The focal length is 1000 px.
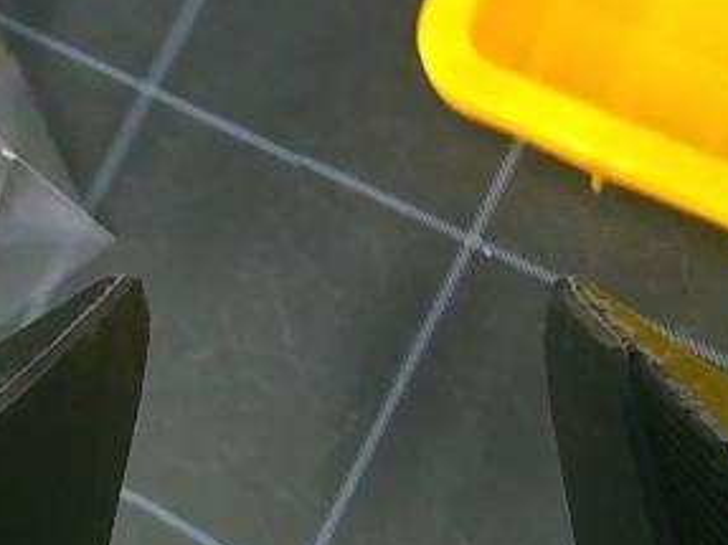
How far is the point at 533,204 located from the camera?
273mm

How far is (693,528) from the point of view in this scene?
92 mm

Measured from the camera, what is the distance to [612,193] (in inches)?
10.59

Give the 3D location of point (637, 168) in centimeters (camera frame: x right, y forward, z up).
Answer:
(5.8, 21.0, 2.2)

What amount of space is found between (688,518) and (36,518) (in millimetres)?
64

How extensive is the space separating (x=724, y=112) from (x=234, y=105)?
13.8cm

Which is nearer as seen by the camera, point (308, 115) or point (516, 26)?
point (516, 26)

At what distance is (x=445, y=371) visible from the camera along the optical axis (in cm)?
27.4

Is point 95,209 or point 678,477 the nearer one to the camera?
point 678,477

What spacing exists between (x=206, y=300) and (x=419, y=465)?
76 mm

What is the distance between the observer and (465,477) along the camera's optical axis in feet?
0.887

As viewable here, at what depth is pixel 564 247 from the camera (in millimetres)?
270

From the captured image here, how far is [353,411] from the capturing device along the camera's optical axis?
0.911ft

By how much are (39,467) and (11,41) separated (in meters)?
0.240

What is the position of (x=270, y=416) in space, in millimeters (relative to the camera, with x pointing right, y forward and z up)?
(-26, 282, -40)

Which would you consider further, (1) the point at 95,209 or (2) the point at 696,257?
(1) the point at 95,209

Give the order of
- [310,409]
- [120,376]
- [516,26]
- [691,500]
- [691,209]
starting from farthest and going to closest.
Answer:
[310,409] → [516,26] → [691,209] → [120,376] → [691,500]

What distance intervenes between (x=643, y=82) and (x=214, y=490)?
164 millimetres

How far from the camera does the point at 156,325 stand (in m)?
0.291

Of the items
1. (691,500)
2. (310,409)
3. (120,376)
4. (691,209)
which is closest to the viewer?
(691,500)

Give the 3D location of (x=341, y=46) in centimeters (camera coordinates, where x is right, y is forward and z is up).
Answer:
(-0.7, 28.8, 6.6)

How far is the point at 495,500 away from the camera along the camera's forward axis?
0.881 feet

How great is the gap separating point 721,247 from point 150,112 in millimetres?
168
